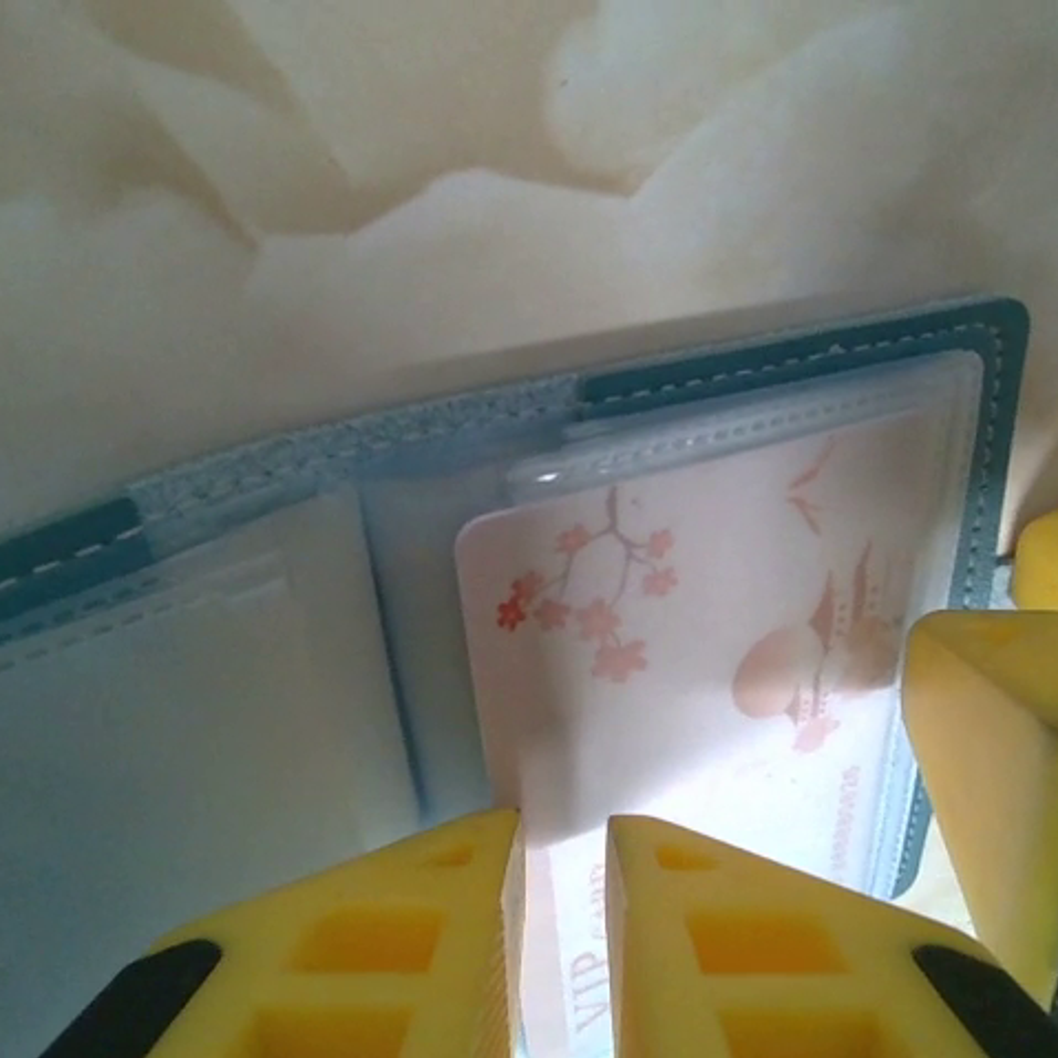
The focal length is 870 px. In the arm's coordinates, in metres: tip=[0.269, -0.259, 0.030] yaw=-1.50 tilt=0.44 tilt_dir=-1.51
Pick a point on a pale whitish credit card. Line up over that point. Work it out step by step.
Pale whitish credit card: at (685, 635)
Spot straight below the gripper: (549, 825)
Gap right in the image ≈ 0.017 m
Gap up in the image ≈ 0.021 m
Image right, in the arm's axes = (cos(yaw), sin(yaw)) = (cos(-1.50), sin(-1.50)) = (0.071, -0.997)
Image up, in the arm's axes = (-sin(yaw), cos(yaw)) = (0.997, 0.071)
Move = gap right · image right + gap up · image up = 0.017 · (0.071, -0.997) + 0.021 · (0.997, 0.071) = (0.022, -0.015) m
Target = tip + move = (0.269, -0.259) + (0.022, -0.015) = (0.291, -0.274) m
Length of the move = √(0.022² + (-0.015)²) = 0.027 m
Lined up before moving (within 0.02 m)? 0.027 ≥ 0.02, so no
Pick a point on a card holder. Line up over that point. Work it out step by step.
Card holder: at (297, 553)
Spot straight below the gripper: (549, 825)
Gap right in the image ≈ -0.022 m
Gap up in the image ≈ 0.035 m
Image right, in the arm's axes = (cos(yaw), sin(yaw)) = (cos(-1.50), sin(-1.50)) = (0.071, -0.997)
Image up, in the arm's axes = (-sin(yaw), cos(yaw)) = (0.997, 0.071)
Move = gap right · image right + gap up · image up = -0.022 · (0.071, -0.997) + 0.035 · (0.997, 0.071) = (0.033, 0.024) m
Target = tip + move = (0.269, -0.259) + (0.033, 0.024) = (0.302, -0.235) m
Length of the move = √(0.033² + 0.024²) = 0.041 m
Lined up before moving (within 0.02 m)? 0.041 ≥ 0.02, so no
